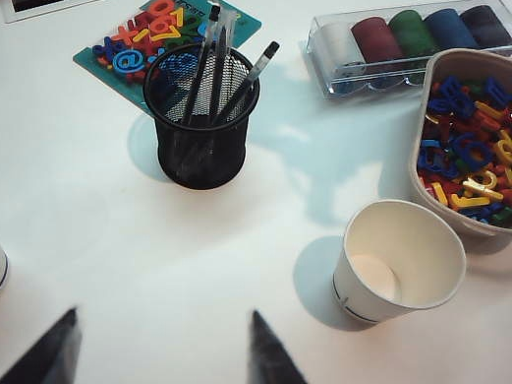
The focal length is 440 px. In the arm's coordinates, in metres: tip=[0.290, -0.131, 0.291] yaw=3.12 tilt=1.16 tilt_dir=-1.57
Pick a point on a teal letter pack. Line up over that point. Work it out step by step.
Teal letter pack: at (167, 30)
Going straight down, the gripper lands: below the image
Gap right in the image: about -0.050 m
Gap up in the image: about 0.379 m
Image right, in the arm's axes = (cos(yaw), sin(yaw)) = (cos(3.12), sin(3.12)) = (-1.000, 0.022)
Image up, in the arm's axes = (-sin(yaw), cos(yaw)) = (-0.022, -1.000)
Move = gap right * image right + gap up * image up = -0.050 * (-1.000, 0.022) + 0.379 * (-0.022, -1.000) = (0.042, -0.380) m
Target = tip + move = (0.290, -0.131) + (0.042, -0.380) = (0.332, -0.511) m
Length of the move = sqrt(0.042^2 + (-0.380)^2) = 0.382 m
Lined up already (within 0.02 m)? 0.382 >= 0.02, so no
